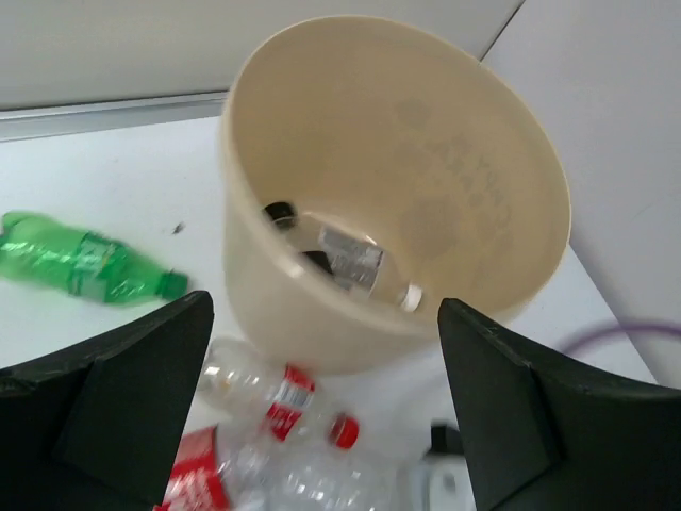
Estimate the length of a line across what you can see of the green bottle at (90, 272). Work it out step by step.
Real size ≈ 5.8 cm
Opposite edges: (84, 298), (101, 234)
Apparent size = √((101 - 84)² + (298 - 234)²) = 66 px
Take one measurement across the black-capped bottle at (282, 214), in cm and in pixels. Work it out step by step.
Real size ≈ 3.0 cm
Opposite edges: (273, 203), (292, 226)
Apparent size = √((292 - 273)² + (226 - 203)²) = 30 px
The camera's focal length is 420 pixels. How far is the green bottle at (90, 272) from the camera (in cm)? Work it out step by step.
Distance = focal length × real size / apparent size = 420 × 5.8 / 66 = 36.9 cm
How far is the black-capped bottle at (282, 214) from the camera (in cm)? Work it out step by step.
Distance = focal length × real size / apparent size = 420 × 3.0 / 30 = 42.0 cm
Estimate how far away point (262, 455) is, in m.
0.380
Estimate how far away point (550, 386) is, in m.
0.073
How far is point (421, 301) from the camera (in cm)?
43.7
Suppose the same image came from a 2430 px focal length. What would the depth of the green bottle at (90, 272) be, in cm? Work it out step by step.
Distance = focal length × real size / apparent size = 2430 × 5.8 / 66 = 213.5 cm
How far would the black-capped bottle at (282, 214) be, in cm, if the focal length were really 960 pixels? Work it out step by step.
Distance = focal length × real size / apparent size = 960 × 3.0 / 30 = 96.0 cm
